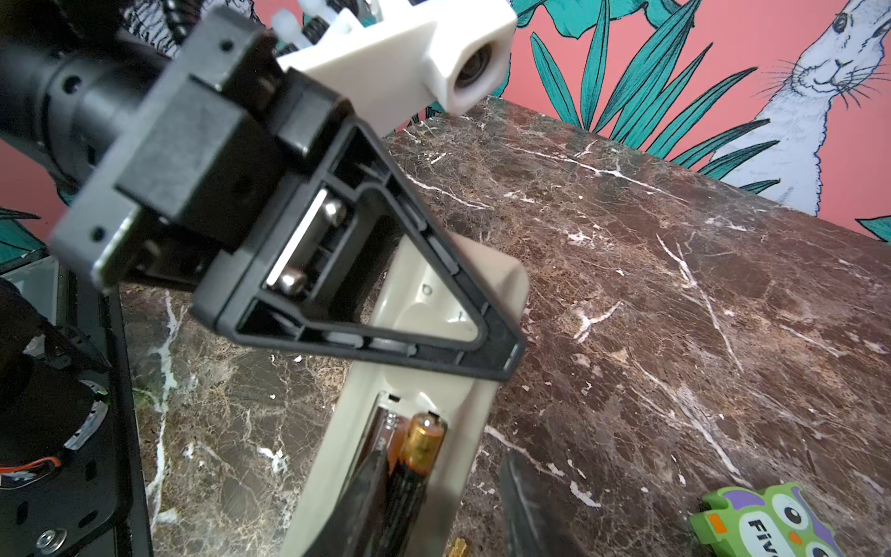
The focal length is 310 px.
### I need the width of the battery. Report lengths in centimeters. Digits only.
1.1

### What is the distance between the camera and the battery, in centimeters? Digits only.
9.2

